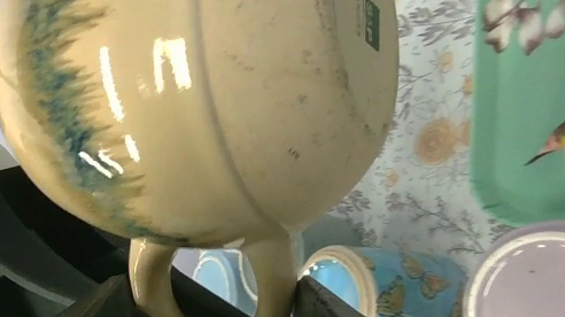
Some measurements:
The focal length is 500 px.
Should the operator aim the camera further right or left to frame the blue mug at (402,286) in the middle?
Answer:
right
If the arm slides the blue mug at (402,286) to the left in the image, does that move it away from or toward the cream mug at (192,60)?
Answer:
toward
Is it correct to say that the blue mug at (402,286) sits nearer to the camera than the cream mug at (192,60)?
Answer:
no
